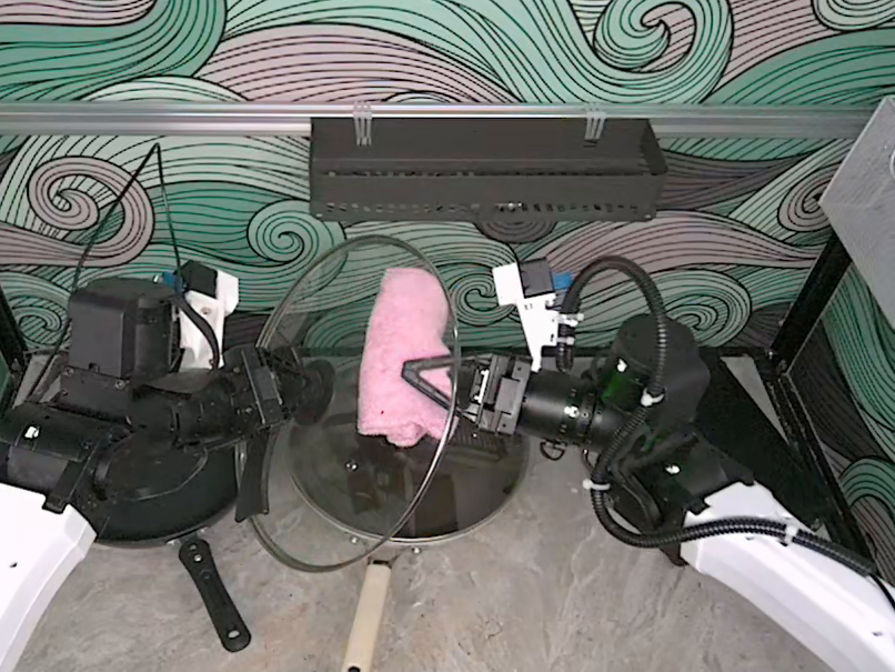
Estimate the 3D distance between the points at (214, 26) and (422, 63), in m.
0.239
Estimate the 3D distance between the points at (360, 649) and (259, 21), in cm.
69.5
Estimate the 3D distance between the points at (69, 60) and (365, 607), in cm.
71.4
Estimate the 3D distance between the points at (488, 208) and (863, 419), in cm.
61.5
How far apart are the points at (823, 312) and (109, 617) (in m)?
1.072
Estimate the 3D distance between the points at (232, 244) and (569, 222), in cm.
47.0
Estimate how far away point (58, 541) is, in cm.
46.5
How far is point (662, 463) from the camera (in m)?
0.608
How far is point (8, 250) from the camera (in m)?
1.144
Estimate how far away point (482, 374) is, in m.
0.653
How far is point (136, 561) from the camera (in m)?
0.999
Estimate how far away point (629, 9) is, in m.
0.892
